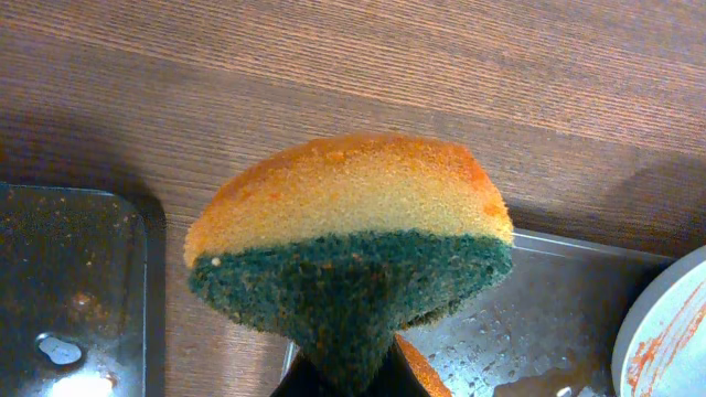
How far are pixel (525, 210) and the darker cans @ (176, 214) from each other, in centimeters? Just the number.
Not found.
I need to know if the sponge @ (348, 254) is closer than 13 centimeters to the camera.
Yes.
